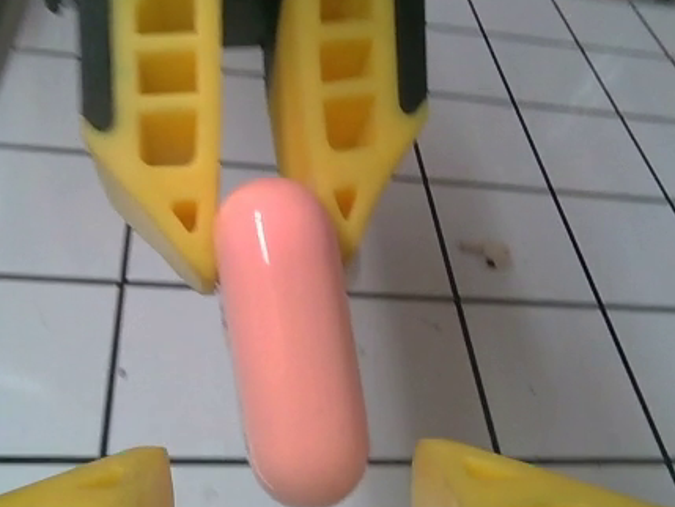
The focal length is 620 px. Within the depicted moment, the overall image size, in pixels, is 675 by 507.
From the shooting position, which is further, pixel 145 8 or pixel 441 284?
pixel 441 284

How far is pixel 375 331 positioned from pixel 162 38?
26.9 cm

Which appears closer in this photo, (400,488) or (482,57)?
(400,488)

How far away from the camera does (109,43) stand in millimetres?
108

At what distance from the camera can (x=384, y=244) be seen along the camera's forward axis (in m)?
0.403

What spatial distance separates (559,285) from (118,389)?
0.282m

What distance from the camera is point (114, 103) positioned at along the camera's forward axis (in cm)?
10.9

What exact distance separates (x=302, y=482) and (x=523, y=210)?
38.6 cm

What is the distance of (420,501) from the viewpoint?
8.9 cm

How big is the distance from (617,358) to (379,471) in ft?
0.576

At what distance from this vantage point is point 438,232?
1.385 feet

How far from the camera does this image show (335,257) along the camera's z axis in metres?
0.106

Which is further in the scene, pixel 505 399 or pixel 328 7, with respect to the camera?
pixel 505 399

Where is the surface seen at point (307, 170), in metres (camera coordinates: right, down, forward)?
(-0.006, -0.016, 0.122)

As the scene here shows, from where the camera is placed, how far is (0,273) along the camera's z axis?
322 millimetres

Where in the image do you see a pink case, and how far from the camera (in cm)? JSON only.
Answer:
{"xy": [290, 336], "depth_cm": 10.0}

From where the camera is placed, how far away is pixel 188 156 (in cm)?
12.1

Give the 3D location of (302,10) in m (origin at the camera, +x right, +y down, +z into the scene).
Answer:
(-0.007, -0.046, 0.116)
